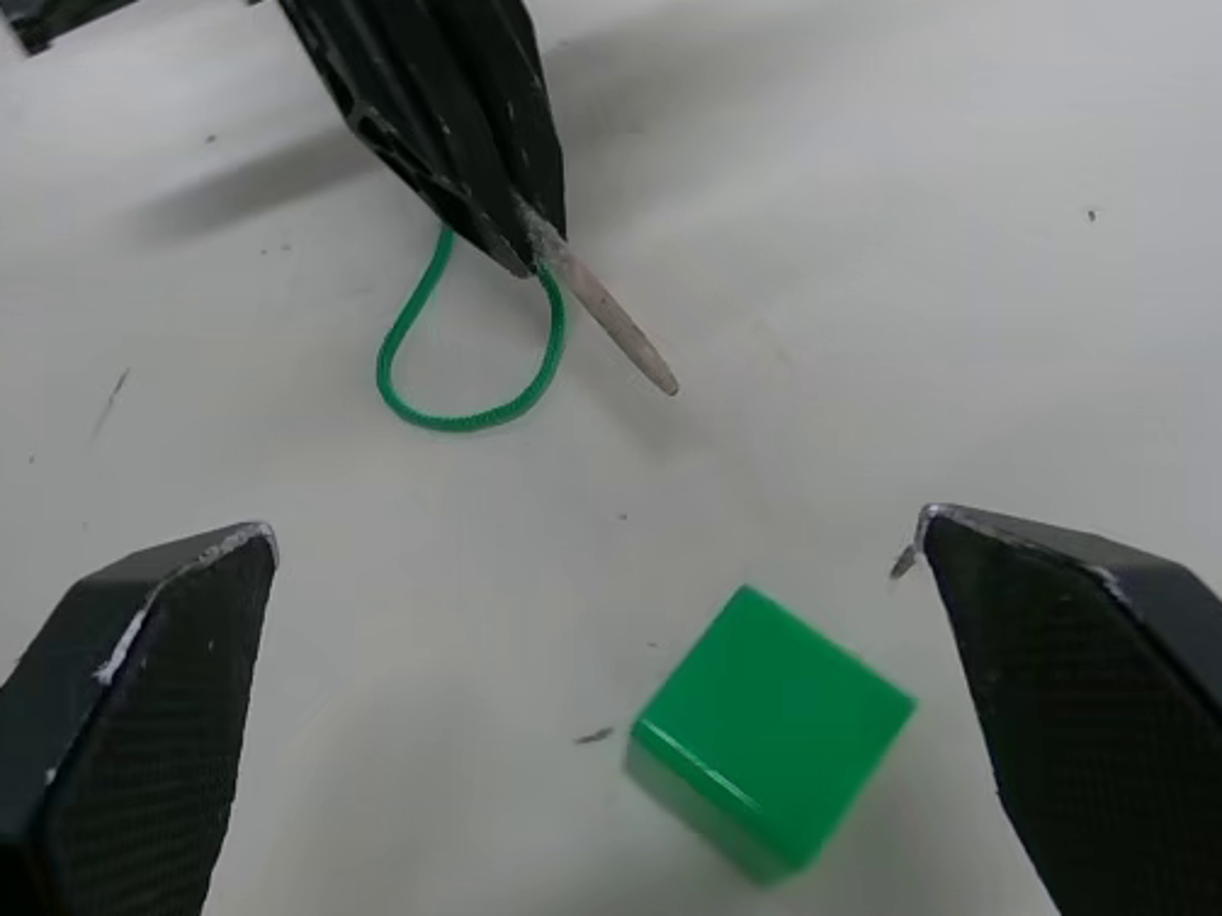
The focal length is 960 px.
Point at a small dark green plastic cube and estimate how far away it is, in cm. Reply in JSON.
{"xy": [761, 739], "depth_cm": 11.8}
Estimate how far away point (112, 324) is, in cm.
19.2
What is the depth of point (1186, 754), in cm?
6.3
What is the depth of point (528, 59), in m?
0.162
